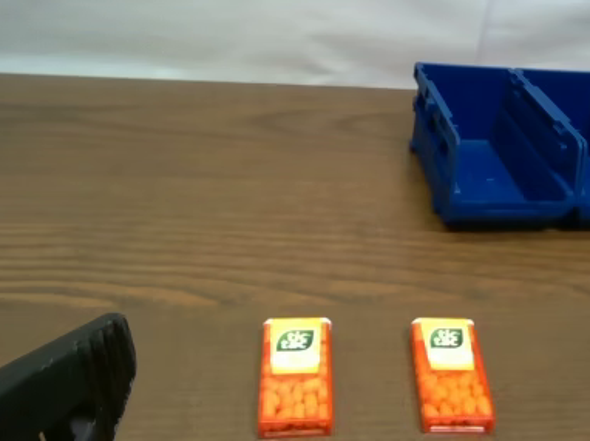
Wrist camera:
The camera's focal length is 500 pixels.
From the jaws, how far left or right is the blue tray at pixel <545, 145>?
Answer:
About 12.6 centimetres right, I think.
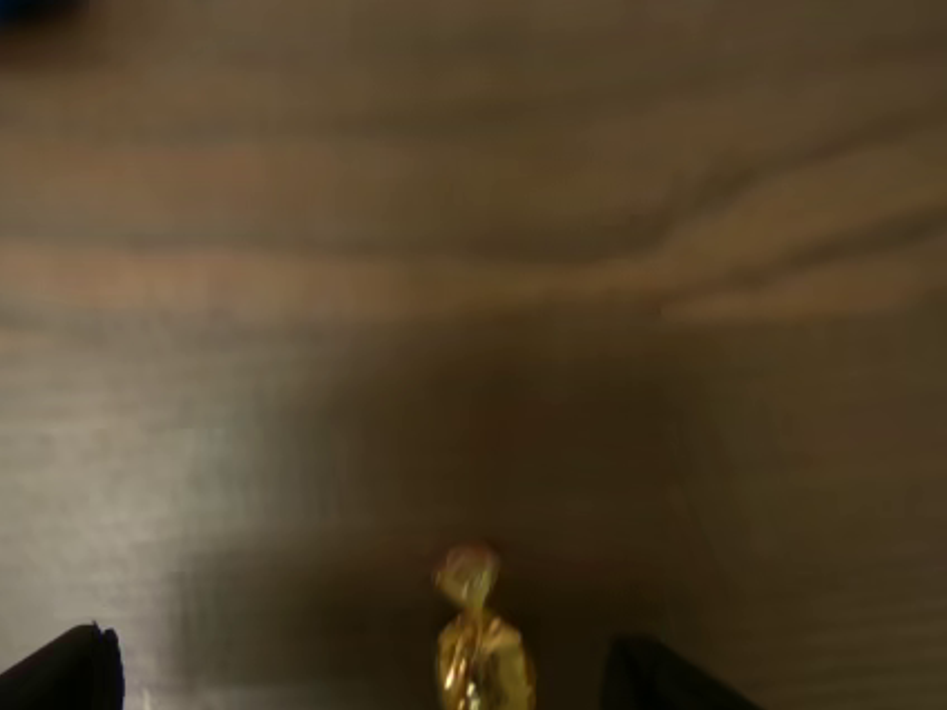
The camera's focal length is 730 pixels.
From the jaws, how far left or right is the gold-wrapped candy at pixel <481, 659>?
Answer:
About 2.2 centimetres right, I think.
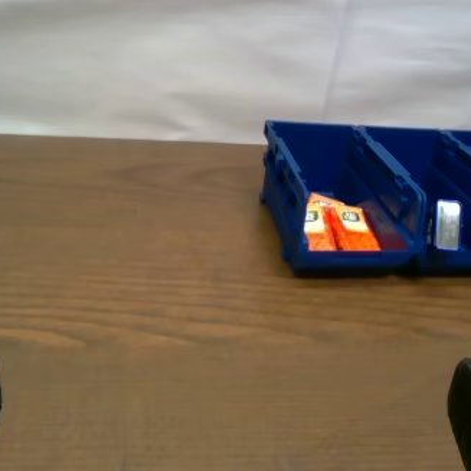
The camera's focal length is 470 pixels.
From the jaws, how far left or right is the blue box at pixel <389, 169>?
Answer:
About 13.1 centimetres right, I think.
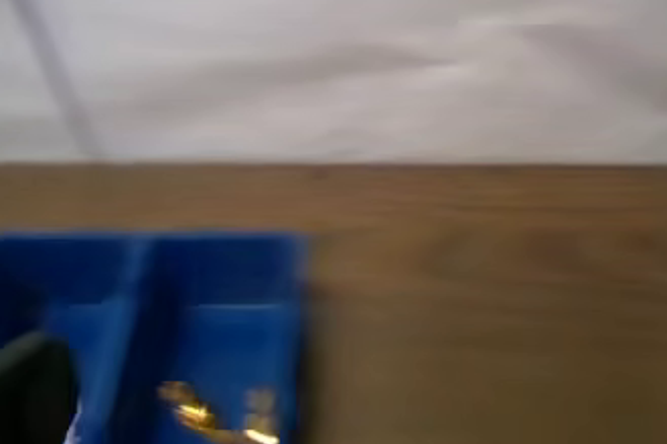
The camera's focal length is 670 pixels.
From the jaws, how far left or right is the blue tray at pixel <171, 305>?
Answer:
About 15.0 centimetres left, I think.
